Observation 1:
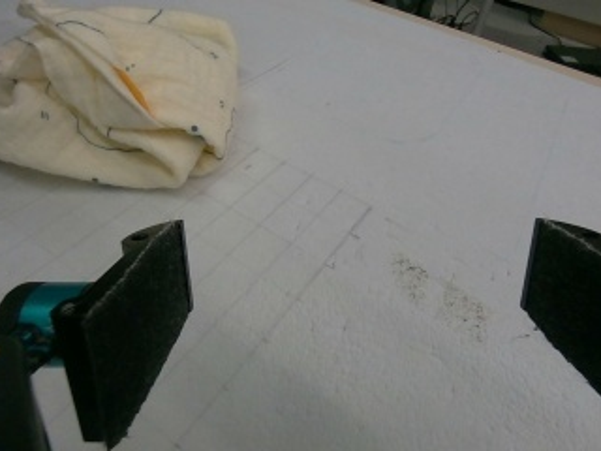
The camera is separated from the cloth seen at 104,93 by 19 cm.
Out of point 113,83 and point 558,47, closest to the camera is point 113,83.
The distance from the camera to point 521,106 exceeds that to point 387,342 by 14 cm.
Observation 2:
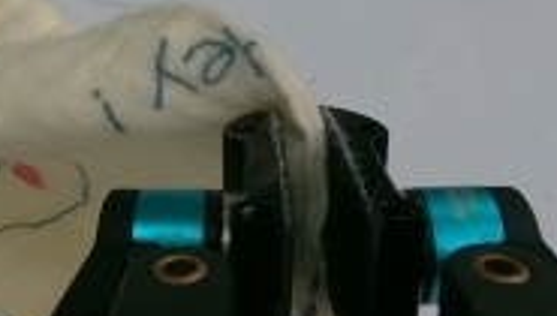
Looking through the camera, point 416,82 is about 24 cm away.
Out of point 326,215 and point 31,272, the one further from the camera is point 31,272.
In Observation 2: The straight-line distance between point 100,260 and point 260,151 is 3 cm.
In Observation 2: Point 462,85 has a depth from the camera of 24 cm.
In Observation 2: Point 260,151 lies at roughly 9 cm from the camera.
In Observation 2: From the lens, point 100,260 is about 8 cm away.
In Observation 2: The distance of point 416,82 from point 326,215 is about 16 cm.
